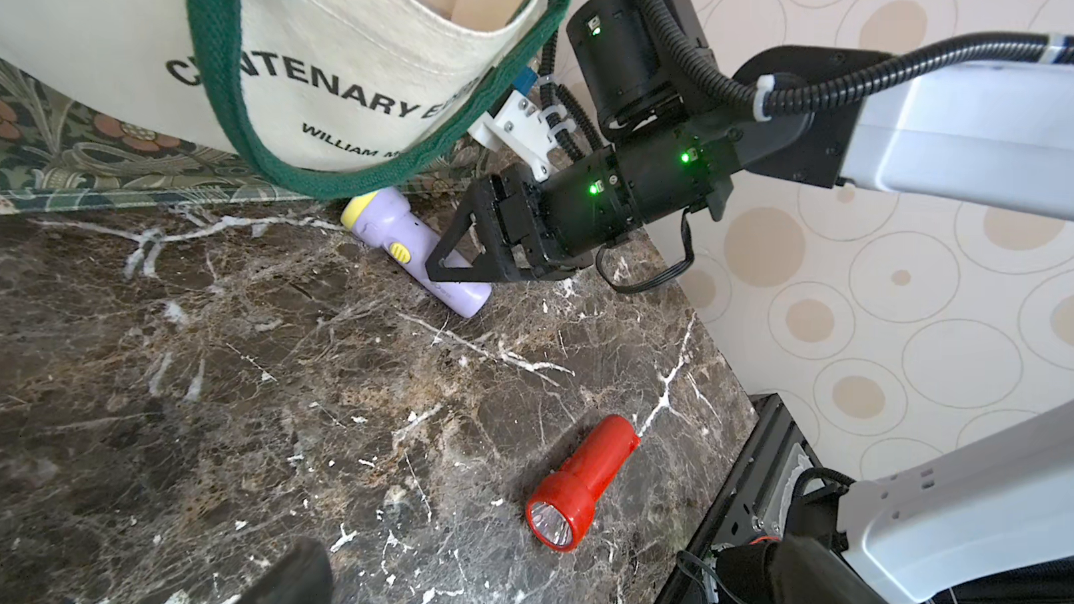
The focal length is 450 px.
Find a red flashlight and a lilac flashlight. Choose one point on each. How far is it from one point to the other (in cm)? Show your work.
Red flashlight: pixel (560, 505), depth ≈ 31.2 cm
Lilac flashlight: pixel (378, 217), depth ≈ 33.4 cm
Offset in the image plane ≈ 23.5 cm
Depth offset = 33.4 - 31.2 = 2.2 cm
Distance = sqrt(offset in the image plane^2 + depth offset^2) = sqrt(23.5^2 + 2.2^2) = 23.6 cm
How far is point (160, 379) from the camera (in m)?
0.243
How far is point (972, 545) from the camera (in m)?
0.259
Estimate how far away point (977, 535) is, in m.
0.256
